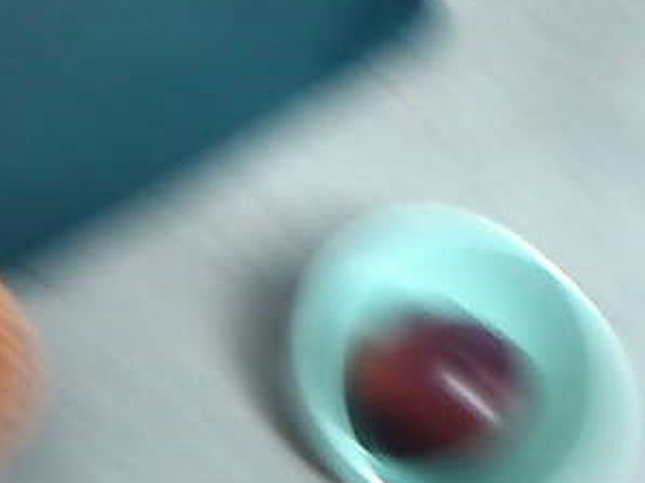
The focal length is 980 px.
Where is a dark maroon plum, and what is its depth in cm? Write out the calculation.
Location: (431, 388)
Endpoints: (346, 396), (522, 374)
Apparent span = √((522 − 346)² + (396 − 374)²) = 177 px
Physical span ≈ 6.5 cm
Depth = focal length × physical span ÷ apparent span = 980 × 6.5 ÷ 177 = 36.0 cm
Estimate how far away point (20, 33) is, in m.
0.407
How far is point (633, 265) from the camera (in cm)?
46.0
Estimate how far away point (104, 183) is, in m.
0.393
